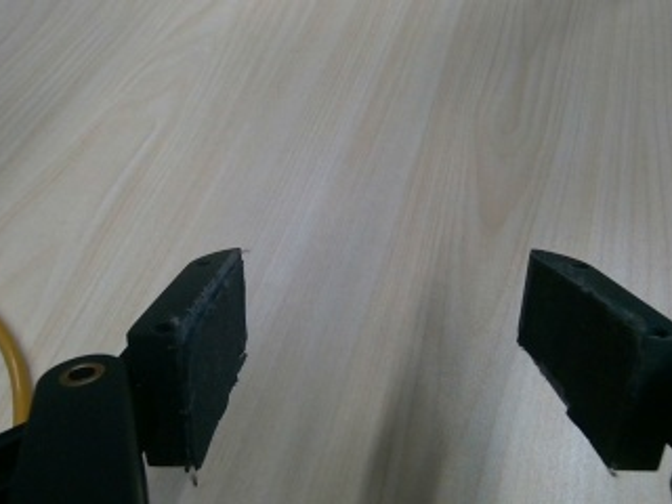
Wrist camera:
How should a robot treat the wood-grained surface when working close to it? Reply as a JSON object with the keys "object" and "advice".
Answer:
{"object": "wood-grained surface", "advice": "Approach it slowly and avoid pressing or dragging the jaws across it, so that it isn't scratched."}
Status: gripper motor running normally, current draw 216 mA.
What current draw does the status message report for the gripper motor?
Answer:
216 mA
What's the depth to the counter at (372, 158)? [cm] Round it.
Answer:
20 centimetres
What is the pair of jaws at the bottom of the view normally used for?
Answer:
They are used for gripping and holding objects between them.
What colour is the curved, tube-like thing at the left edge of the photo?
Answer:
It is a mustard yellow.
